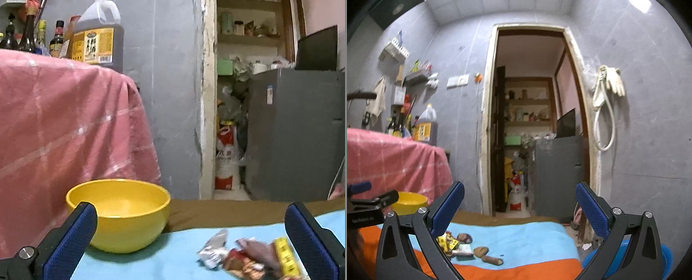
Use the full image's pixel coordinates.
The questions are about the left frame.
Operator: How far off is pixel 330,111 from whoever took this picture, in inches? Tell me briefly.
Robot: From the viewpoint of this photo, pixel 330,111 is 39.8 inches away.
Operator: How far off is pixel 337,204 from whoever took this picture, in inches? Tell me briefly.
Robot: From the viewpoint of this photo, pixel 337,204 is 11.9 inches away.
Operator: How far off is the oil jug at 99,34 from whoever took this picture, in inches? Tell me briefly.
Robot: From the viewpoint of this photo, the oil jug at 99,34 is 19.8 inches away.
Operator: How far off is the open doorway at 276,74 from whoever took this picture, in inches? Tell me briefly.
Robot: From the viewpoint of this photo, the open doorway at 276,74 is 39.8 inches away.
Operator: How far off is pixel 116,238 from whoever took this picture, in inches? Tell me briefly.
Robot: From the viewpoint of this photo, pixel 116,238 is 9.0 inches away.
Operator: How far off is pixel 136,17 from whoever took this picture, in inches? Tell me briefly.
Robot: From the viewpoint of this photo, pixel 136,17 is 27.1 inches away.
